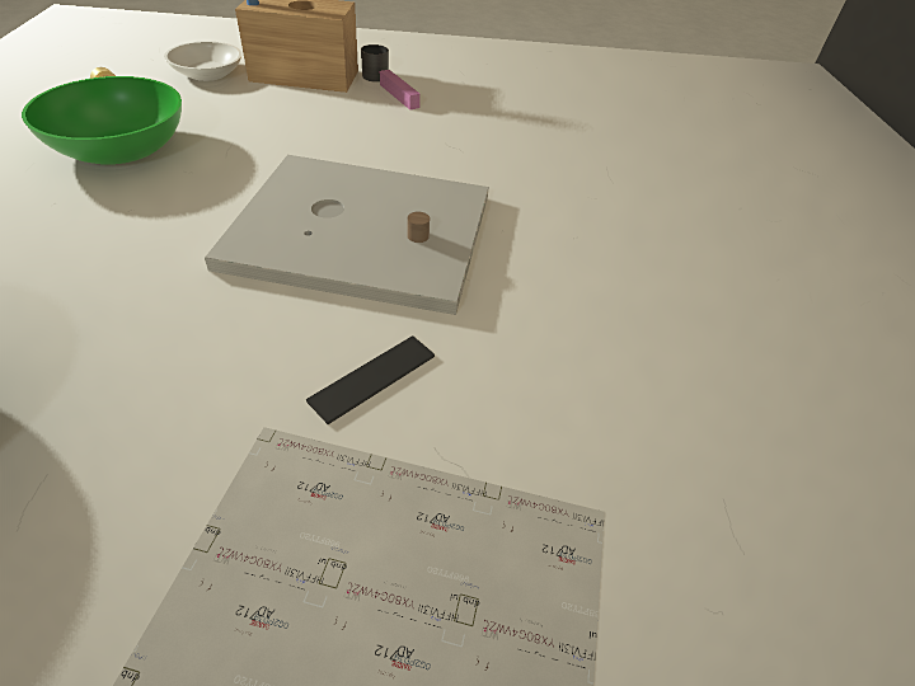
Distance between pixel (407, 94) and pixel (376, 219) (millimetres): 249 millimeters
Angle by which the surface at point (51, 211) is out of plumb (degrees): 90°
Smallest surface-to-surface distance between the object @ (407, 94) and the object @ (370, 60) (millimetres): 8 millimeters
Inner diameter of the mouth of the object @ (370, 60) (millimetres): 31 millimeters
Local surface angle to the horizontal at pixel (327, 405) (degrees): 0°
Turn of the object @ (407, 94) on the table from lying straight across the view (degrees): 57°
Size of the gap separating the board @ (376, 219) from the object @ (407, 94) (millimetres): 161 millimeters
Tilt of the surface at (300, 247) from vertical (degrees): 90°
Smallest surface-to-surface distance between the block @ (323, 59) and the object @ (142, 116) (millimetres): 127 millimeters
